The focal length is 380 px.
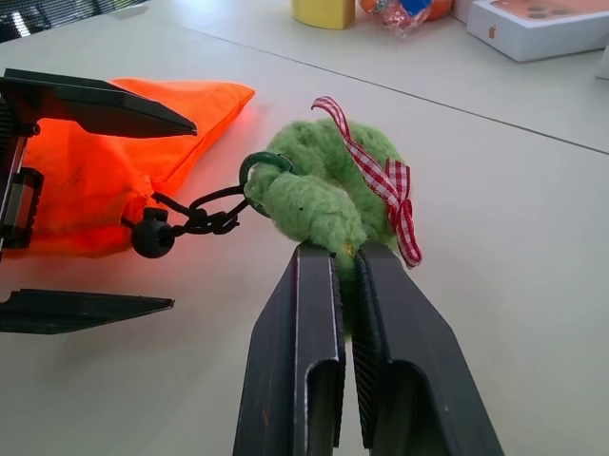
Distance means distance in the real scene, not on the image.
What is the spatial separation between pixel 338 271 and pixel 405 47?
0.350 m

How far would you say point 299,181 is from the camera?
9.8cm

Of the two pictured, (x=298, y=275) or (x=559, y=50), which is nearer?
(x=298, y=275)

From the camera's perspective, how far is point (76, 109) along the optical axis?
5.96 inches

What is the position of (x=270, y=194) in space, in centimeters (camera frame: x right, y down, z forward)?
(-0.8, -0.9, 10.1)

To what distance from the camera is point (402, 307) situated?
67mm

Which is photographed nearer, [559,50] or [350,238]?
[350,238]

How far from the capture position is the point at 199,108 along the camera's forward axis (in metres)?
0.265

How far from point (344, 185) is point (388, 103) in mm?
197

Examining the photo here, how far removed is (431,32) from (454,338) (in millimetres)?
400

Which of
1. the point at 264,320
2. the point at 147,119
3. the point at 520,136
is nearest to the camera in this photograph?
the point at 264,320

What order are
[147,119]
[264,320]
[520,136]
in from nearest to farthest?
[264,320] < [147,119] < [520,136]

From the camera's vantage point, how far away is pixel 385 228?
0.358 feet

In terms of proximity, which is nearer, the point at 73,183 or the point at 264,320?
the point at 264,320

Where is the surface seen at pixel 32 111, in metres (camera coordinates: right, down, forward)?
(-0.109, -0.048, 0.152)

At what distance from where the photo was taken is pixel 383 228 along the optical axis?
10.9cm

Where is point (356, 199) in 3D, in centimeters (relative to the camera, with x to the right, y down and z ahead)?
(1.7, -0.9, 11.4)

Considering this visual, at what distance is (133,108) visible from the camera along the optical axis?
0.503ft

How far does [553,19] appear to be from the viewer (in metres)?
0.303

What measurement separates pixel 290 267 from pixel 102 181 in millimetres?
143

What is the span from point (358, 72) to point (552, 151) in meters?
0.177

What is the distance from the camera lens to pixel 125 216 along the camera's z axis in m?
0.174
